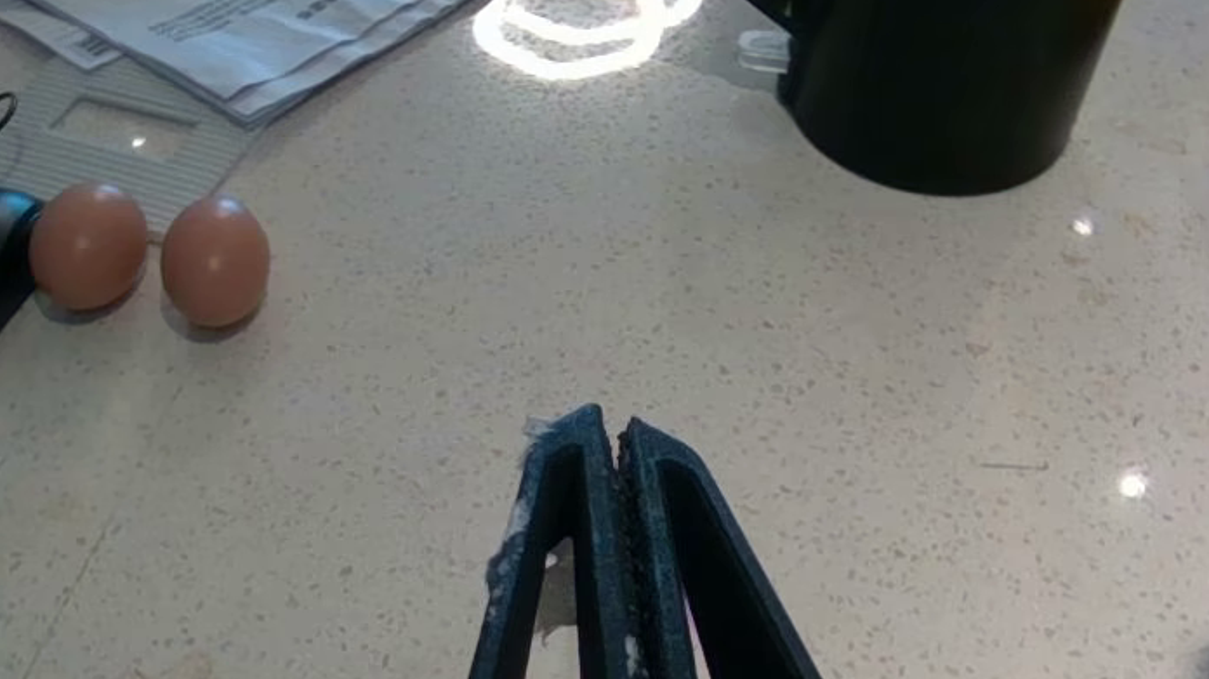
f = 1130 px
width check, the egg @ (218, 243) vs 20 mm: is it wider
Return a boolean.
True

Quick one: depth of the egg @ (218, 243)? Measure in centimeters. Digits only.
45

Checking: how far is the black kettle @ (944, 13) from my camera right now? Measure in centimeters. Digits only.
46

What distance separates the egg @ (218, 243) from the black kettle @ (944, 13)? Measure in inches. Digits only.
12

